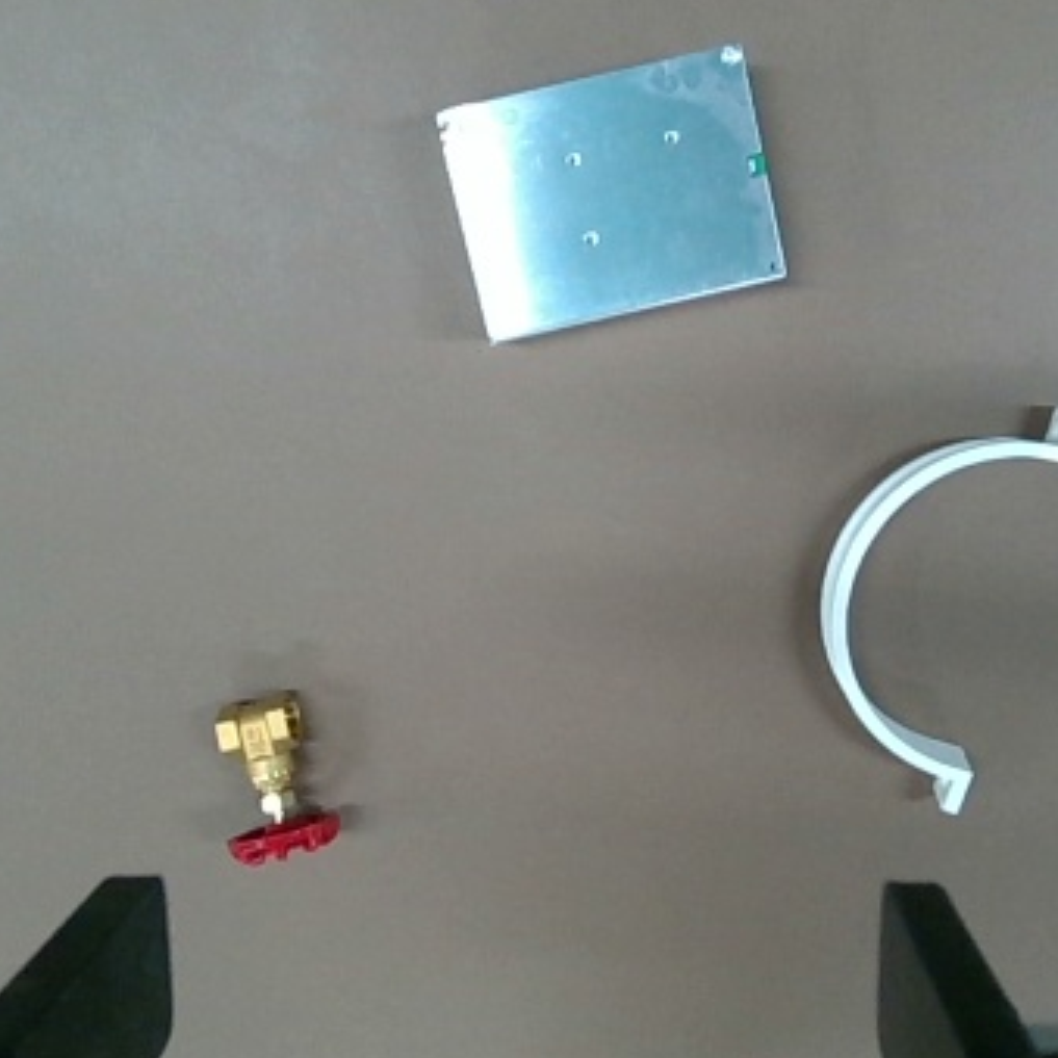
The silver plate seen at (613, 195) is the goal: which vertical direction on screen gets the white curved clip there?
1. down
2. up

2. up

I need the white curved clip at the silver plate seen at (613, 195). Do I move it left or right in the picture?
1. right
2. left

2. left

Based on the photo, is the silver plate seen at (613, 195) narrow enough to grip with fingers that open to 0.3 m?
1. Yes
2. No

1. Yes

